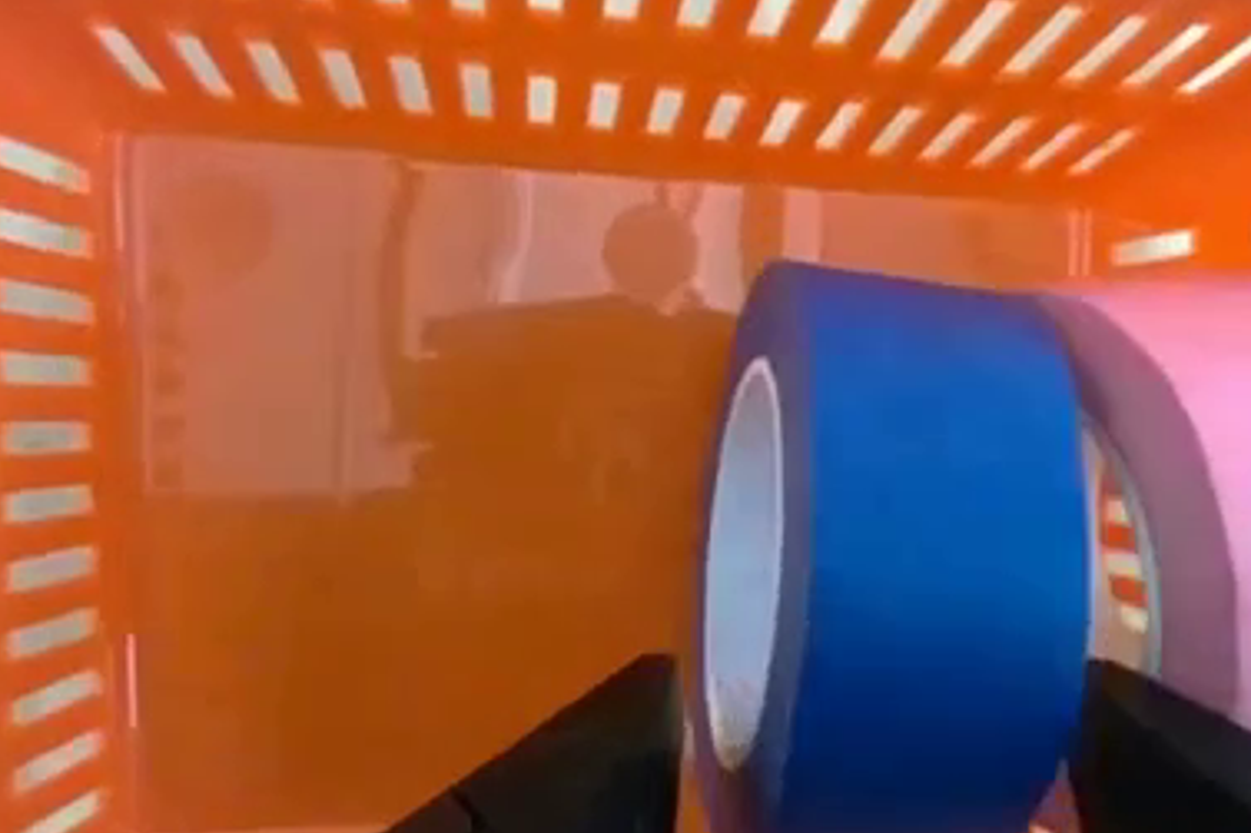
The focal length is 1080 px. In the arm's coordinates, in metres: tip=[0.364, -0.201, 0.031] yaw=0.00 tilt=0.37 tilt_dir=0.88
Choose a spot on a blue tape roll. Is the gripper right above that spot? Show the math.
Blue tape roll: pixel (897, 575)
Going straight down, the gripper lands at: (890, 709)
Offset right in the image ≈ -0.008 m
Offset up in the image ≈ 0.017 m
Image right, in the arm's axes = (cos(yaw), sin(yaw)) = (cos(0.00), sin(0.00)) = (1.000, 0.000)
Image up, in the arm's axes = (-sin(yaw), cos(yaw)) = (0.000, 1.000)
Move = offset right × image right + offset up × image up = -0.008 × (1.000, 0.000) + 0.017 × (0.000, 1.000) = (-0.008, 0.017) m
Goal = tip + move = (0.364, -0.201) + (-0.008, 0.017) = (0.356, -0.184) m
Distance to move = √((-0.008)² + 0.017²) = 0.019 m
Lined up (within 0.02 m)? 0.019 < 0.02, so yes
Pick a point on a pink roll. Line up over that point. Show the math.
Pink roll: pixel (1242, 409)
Going straight down, the gripper lands at: (890, 709)
Offset right in the image ≈ 0.024 m
Offset up in the image ≈ 0.030 m
Image right, in the arm's axes = (cos(yaw), sin(yaw)) = (cos(0.00), sin(0.00)) = (1.000, 0.000)
Image up, in the arm's axes = (-sin(yaw), cos(yaw)) = (0.000, 1.000)
Move = offset right × image right + offset up × image up = 0.024 × (1.000, 0.000) + 0.030 × (0.000, 1.000) = (0.024, 0.030) m
Goal = tip + move = (0.364, -0.201) + (0.024, 0.030) = (0.388, -0.171) m
Distance to move = √(0.024² + 0.030²) = 0.038 m
Lined up to begin with (within 0.02 m)? 0.038 ≥ 0.02, so no
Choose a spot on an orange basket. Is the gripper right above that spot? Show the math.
Orange basket: pixel (107, 681)
Going straight down, the gripper lands at: (890, 709)
Offset right in the image ≈ -0.084 m
Offset up in the image ≈ -0.001 m
Image right, in the arm's axes = (cos(yaw), sin(yaw)) = (cos(0.00), sin(0.00)) = (1.000, 0.000)
Image up, in the arm's axes = (-sin(yaw), cos(yaw)) = (0.000, 1.000)
Move = offset right × image right + offset up × image up = -0.084 × (1.000, 0.000) + (-0.001) × (0.000, 1.000) = (-0.084, -0.001) m
Goal = tip + move = (0.364, -0.201) + (-0.084, -0.001) = (0.280, -0.202) m
Distance to move = √((-0.084)² + (-0.001)²) = 0.084 m
Lined up (within 0.02 m)? 0.084 ≥ 0.02, so no
